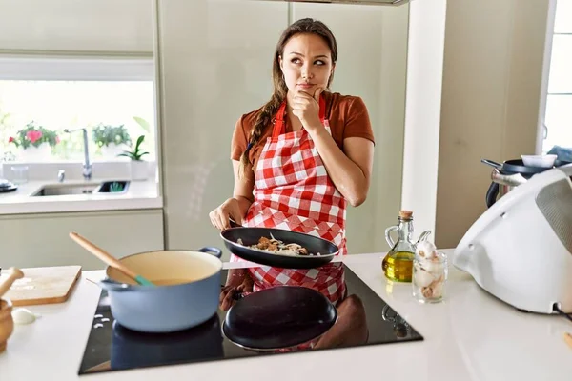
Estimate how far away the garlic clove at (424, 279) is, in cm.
87.3
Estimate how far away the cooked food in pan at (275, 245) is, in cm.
102.7
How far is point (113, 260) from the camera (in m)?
0.742
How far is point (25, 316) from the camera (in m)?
0.782
